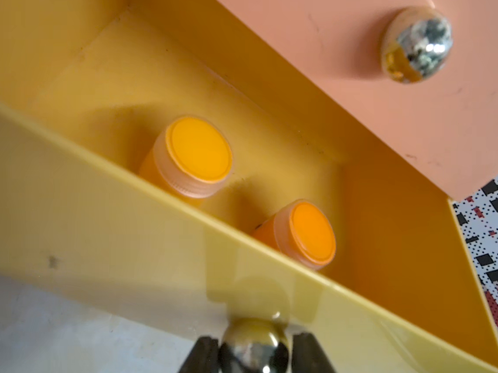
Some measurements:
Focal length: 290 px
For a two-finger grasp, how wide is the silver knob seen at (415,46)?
2.1 centimetres

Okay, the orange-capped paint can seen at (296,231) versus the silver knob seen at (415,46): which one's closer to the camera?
the silver knob

